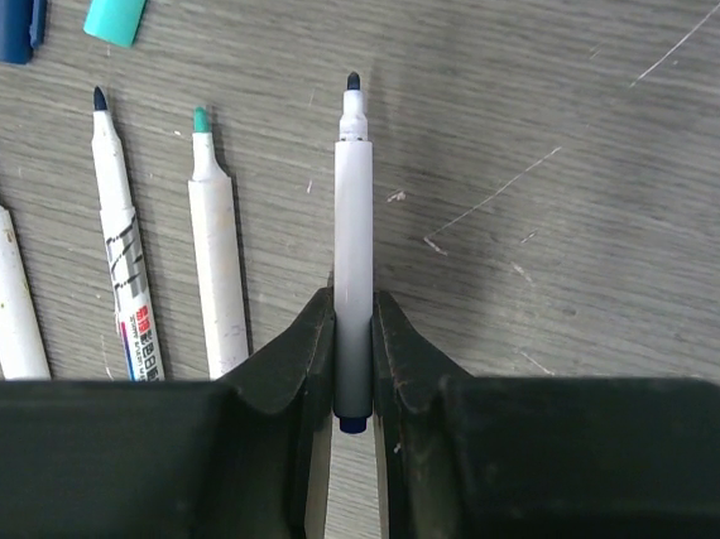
Taking its longest dimension, the white-barrelled pen measures about nine centimetres.
In camera coordinates, the white-barrelled pen has a depth of eleven centimetres.
